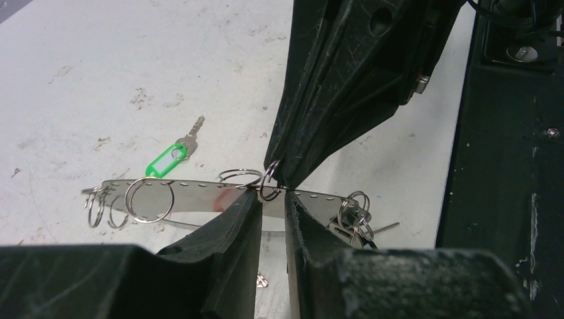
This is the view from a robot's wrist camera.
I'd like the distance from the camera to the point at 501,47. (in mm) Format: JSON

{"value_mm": 325}

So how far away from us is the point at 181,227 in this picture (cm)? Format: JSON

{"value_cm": 26.0}

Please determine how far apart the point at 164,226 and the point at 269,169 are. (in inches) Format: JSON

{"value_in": 6.7}

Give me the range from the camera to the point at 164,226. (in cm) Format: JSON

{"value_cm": 26.2}

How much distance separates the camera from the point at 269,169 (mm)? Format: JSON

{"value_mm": 137}

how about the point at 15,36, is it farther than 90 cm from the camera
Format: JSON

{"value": false}

